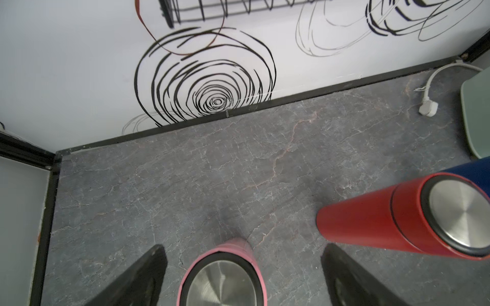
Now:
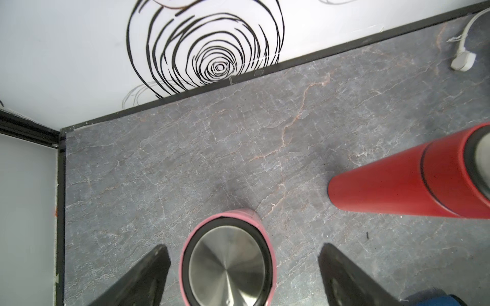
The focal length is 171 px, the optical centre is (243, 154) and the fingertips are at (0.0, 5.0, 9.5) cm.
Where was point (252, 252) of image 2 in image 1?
[245, 286]
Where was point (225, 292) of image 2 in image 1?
out of view
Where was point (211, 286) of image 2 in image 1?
out of view
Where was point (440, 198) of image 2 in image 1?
[407, 235]
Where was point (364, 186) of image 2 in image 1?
[348, 220]
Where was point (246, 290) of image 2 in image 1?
out of view
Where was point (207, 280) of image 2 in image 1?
out of view
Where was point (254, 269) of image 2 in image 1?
[247, 302]
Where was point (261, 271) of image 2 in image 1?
[253, 304]
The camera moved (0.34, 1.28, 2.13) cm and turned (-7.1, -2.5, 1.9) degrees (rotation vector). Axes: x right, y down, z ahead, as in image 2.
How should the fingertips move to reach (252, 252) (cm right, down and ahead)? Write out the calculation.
In image 1: (245, 286)
Lens distortion: small
With the camera's turn undone = (245, 286) rotated by (7.1, 2.5, -1.9) degrees = (256, 255)
Parallax in x = 256 - 252 = 4 px, too small to triangulate
Depth by eye: about 11.0 cm
Right of the camera: about 0.6 cm
Down from the camera: about 5.9 cm
From the fingertips = (right, down, depth) - fingertips = (0.6, 5.9, 11.0) - (0.0, 5.0, 9.5) = (0.6, 0.9, 1.5) cm
Between the fingers? maybe
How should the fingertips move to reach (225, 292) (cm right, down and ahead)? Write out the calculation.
In image 1: out of view, so can't triangulate
Depth by eye: about 10.5 cm
Right of the camera: about -1.1 cm
Down from the camera: about 8.0 cm
From the fingertips = (right, down, depth) - fingertips = (-1.1, 8.0, 10.5) - (0.0, 5.0, 9.5) = (-1.1, 3.0, 1.0) cm
Between the fingers? no
